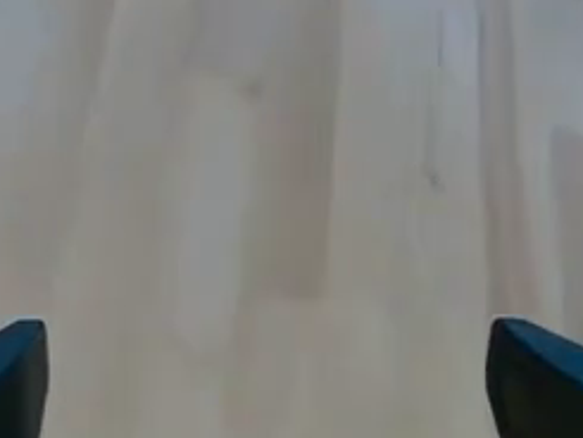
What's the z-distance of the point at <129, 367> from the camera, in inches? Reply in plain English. The camera is separated from the point at <129, 367> by 14.9 in.
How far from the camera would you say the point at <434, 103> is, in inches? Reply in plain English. From the viewpoint of this photo, the point at <434, 103> is 19.4 in away.
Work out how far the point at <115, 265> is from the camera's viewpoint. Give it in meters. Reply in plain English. Measured from the camera, the point at <115, 265> is 0.397 m away.
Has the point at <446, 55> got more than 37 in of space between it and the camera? no
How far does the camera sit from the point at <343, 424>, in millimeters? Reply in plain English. In camera coordinates, the point at <343, 424> has a depth of 398 mm.
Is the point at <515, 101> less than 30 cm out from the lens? no
